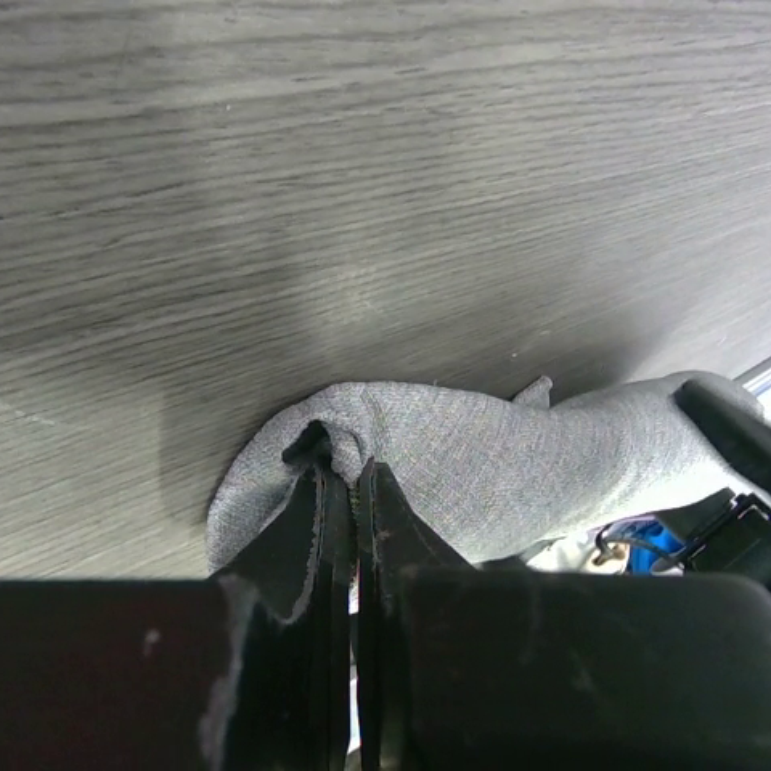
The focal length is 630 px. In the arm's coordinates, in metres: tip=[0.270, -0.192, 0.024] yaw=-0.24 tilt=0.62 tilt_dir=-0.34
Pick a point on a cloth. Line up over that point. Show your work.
Cloth: at (500, 474)
Going straight down, the gripper lands at: (318, 425)
Offset right in the picture ≈ 0.039 m
Offset up in the picture ≈ -0.022 m
Picture right, in the arm's axes = (cos(yaw), sin(yaw)) = (cos(-0.24), sin(-0.24)) = (0.971, -0.238)
Picture up, in the arm's axes = (-sin(yaw), cos(yaw)) = (0.238, 0.971)
Move = offset right × picture right + offset up × picture up = 0.039 × (0.971, -0.238) + (-0.022) × (0.238, 0.971) = (0.033, -0.031) m
Goal = tip + move = (0.270, -0.192) + (0.033, -0.031) = (0.303, -0.223) m
Length of the move = √(0.033² + (-0.031)²) = 0.045 m
Already lined up (within 0.02 m)? 0.045 ≥ 0.02, so no
